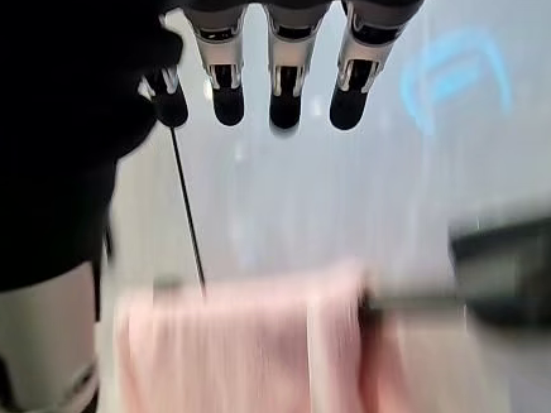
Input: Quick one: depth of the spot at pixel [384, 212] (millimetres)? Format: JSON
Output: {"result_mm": 280}
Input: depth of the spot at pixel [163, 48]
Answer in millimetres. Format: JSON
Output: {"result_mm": 61}
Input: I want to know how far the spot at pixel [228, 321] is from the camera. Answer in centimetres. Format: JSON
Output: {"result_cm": 32.0}
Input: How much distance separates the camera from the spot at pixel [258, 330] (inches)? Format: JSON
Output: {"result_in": 11.8}
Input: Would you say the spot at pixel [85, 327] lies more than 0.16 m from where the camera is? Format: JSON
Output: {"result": false}
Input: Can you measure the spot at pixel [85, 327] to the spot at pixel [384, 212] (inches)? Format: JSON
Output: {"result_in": 9.4}
